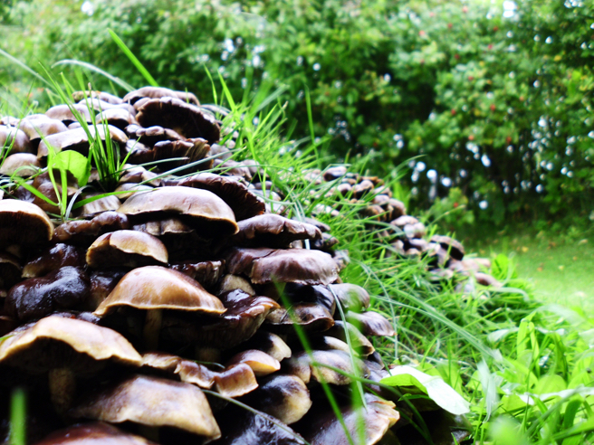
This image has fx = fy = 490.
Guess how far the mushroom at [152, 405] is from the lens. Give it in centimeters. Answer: 14.7 centimeters
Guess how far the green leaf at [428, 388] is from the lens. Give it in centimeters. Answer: 18.8 centimeters
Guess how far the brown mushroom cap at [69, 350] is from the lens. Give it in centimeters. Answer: 14.8 centimeters
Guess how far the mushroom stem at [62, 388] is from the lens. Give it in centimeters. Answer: 16.2 centimeters
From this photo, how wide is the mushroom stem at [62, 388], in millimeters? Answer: 8 millimeters
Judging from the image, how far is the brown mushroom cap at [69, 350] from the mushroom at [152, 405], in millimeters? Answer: 30 millimeters
